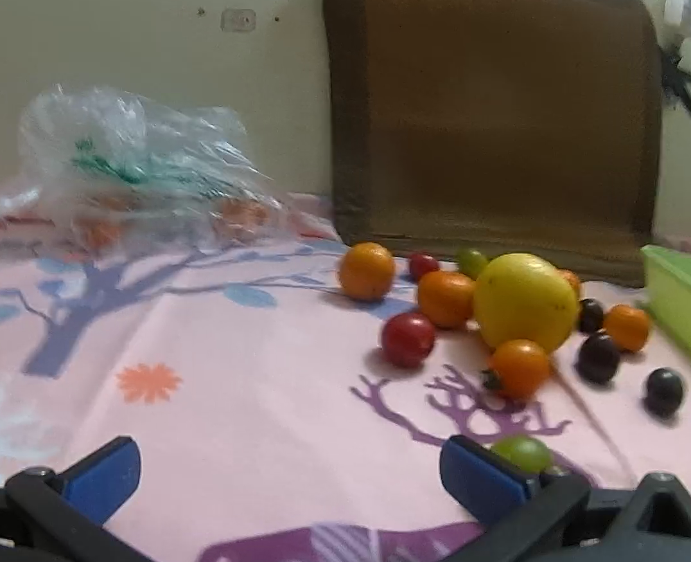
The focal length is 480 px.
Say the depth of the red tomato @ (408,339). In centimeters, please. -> 24.3 centimeters
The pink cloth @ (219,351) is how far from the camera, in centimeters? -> 24.5 centimeters
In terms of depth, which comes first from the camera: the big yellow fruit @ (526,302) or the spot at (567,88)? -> The big yellow fruit @ (526,302)
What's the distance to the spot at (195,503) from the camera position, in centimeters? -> 15.2 centimeters
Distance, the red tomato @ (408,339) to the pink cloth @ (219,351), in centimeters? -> 9.9 centimeters
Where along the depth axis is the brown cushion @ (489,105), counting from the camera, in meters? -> 0.456 meters
